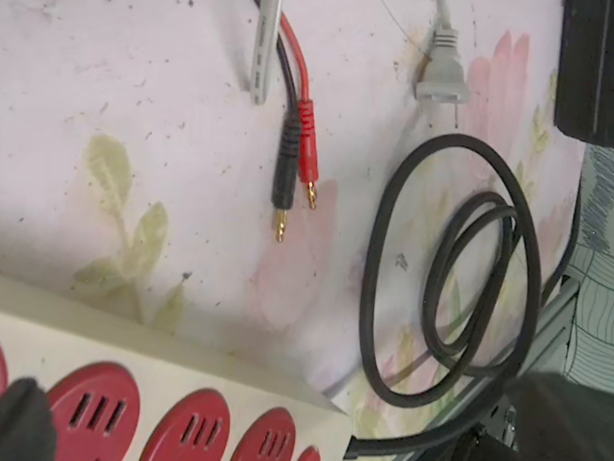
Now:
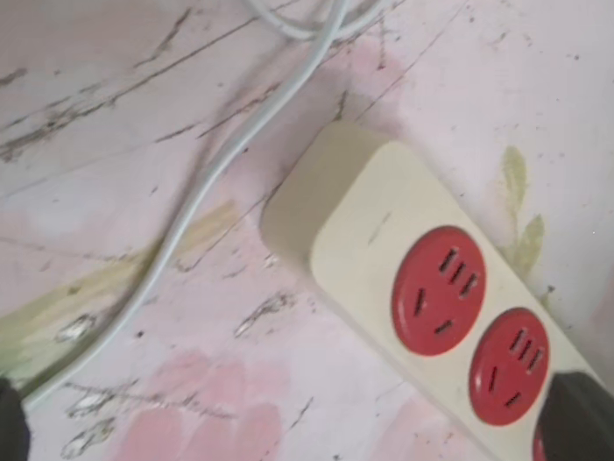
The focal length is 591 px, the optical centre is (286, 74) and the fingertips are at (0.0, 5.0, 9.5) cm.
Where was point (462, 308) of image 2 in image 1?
out of view
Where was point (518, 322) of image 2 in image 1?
[80, 389]
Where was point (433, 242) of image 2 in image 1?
out of view
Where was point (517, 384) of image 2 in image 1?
[92, 453]
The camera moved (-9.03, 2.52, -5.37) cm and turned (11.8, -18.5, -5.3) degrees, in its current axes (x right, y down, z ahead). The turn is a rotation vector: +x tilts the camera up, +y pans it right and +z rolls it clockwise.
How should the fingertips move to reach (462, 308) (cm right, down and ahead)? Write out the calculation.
Match in image 1: out of view, so can't triangulate
Depth ≈ 18.4 cm
Right of the camera ≈ 5.5 cm
Down from the camera ≈ 6.8 cm
Offset = (right, down, depth) - fingertips = (5.5, 6.8, 18.4) - (0.0, 5.0, 9.5) = (5.5, 1.8, 8.9) cm
Between the fingers? no
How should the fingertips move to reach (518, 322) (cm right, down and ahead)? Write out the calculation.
Match in image 1: (80, 389)
Lens distortion: small
Corrected for the turn = (80, 389) rotated by (-11.8, 18.5, 5.3) degrees = (230, 523)
Disparity in x = 230 - 518 = -288 px
Pixels from centre = 230 - 286 = -56 px
Depth = (focal length * move right - pixels from centre * move ahead) / disparity = (591 * (-9.03) - (-56) * (-5.37)) / (-288) = (-5336.73 - 300.72) / (-288) = -5637.45 / (-288) = 19.6 cm
Right of the camera ≈ 7.7 cm
Down from the camera ≈ 7.7 cm
Offset = (right, down, depth) - fingertips = (7.7, 7.7, 19.6) - (0.0, 5.0, 9.5) = (7.7, 2.7, 10.1) cm
Between the fingers? no
